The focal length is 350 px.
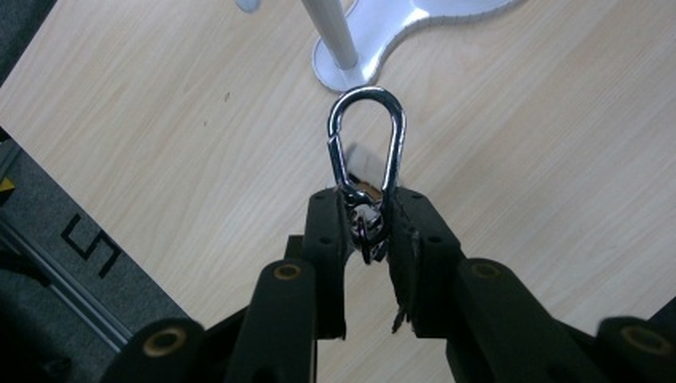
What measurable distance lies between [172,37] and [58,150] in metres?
0.169

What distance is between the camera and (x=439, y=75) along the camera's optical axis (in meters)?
0.291

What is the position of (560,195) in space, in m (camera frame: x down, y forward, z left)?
(0.004, 0.279, -0.182)

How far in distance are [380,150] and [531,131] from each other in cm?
12.4

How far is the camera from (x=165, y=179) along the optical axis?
33.4 cm

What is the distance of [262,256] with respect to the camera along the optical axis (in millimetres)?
321

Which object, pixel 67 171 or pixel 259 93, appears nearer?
pixel 259 93

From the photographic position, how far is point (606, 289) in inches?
10.86

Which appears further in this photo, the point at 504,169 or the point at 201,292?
the point at 201,292

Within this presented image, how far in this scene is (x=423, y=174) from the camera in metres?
0.296

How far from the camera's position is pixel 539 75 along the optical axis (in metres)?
0.278

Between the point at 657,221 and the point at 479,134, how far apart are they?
152 mm

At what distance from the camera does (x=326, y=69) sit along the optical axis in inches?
11.52

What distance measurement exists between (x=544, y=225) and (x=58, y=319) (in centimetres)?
139.0

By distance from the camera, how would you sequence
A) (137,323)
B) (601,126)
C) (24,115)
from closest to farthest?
(601,126), (24,115), (137,323)

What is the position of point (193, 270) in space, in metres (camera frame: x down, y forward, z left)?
(0.077, 0.332, 0.138)

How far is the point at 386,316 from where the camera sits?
30.4 cm

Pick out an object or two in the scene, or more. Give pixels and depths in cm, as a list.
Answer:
- carabiner [367,144]: 30.3 cm
